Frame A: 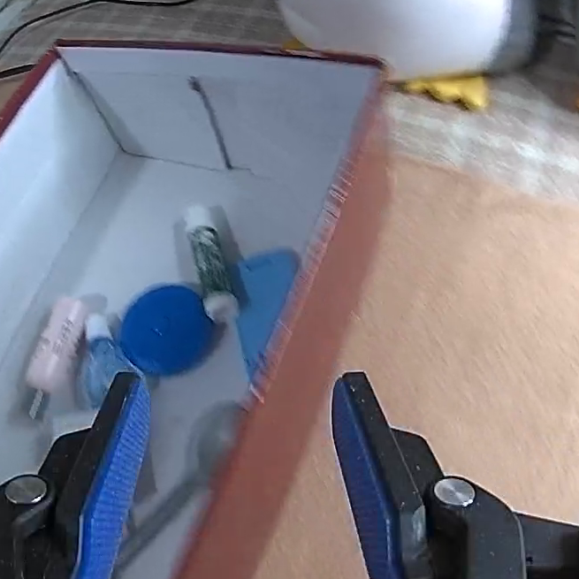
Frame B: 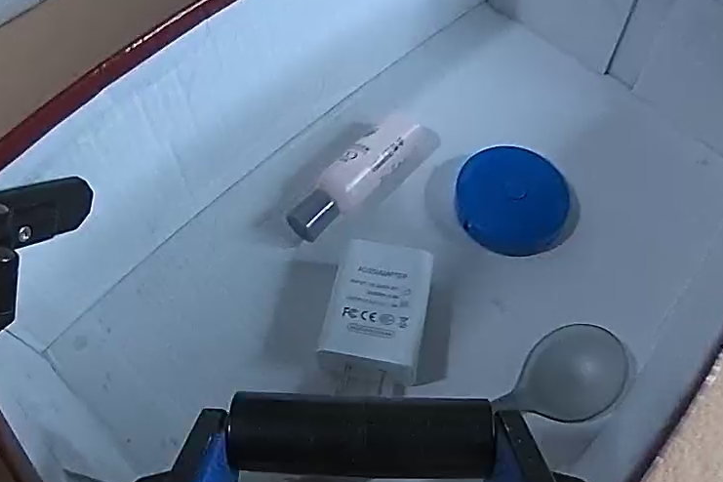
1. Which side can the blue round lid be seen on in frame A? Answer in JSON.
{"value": "left"}
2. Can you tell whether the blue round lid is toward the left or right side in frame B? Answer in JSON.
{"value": "right"}
